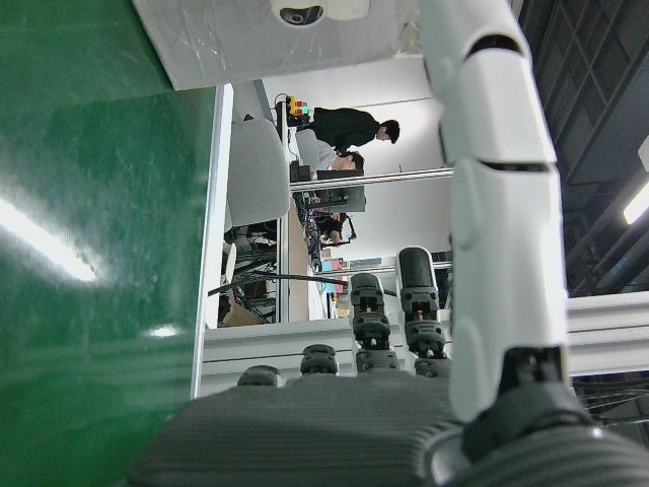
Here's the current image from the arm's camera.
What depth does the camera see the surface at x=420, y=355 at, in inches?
I'd estimate 8.6 in.
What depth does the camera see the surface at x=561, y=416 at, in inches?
I'd estimate 4.0 in.
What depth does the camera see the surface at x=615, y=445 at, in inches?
I'd estimate 3.7 in.
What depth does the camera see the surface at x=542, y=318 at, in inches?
I'd estimate 4.3 in.
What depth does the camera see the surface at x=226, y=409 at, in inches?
I'd estimate 5.1 in.
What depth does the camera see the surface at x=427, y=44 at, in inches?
I'd estimate 5.7 in.
